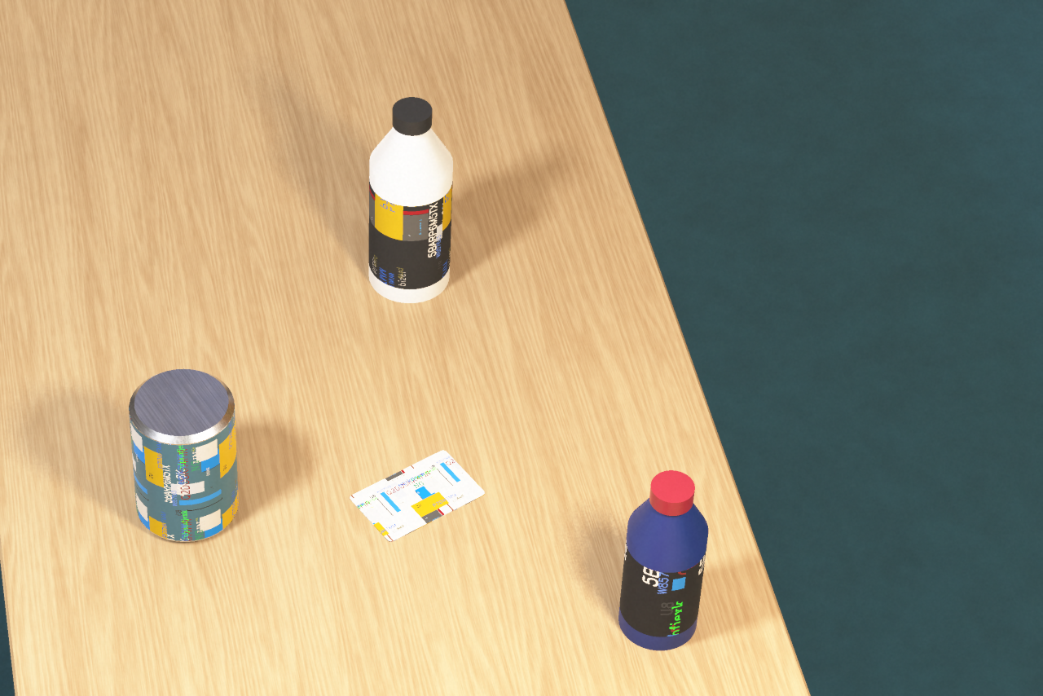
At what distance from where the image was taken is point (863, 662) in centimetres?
314.3

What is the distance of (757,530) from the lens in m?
3.273

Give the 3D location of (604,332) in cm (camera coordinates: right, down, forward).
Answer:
(6.4, -1.2, 227.6)

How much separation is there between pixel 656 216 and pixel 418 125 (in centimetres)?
147.8

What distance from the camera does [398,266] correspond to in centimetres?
226.4

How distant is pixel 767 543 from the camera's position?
3.261m

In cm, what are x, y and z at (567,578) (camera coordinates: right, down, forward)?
(3.3, 16.5, 209.4)

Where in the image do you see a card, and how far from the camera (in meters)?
[416,495], 2.144 meters

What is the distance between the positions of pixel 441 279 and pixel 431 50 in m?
0.304

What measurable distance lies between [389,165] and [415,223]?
0.173 ft

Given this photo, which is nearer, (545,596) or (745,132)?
(545,596)

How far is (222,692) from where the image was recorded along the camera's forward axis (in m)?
2.007

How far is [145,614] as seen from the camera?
6.740 ft

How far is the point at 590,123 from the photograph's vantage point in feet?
8.055

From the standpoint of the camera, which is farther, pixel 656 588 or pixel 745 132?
pixel 745 132

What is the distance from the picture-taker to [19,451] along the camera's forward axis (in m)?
2.161

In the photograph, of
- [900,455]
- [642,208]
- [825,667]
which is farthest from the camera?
[642,208]

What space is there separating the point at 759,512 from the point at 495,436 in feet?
3.758
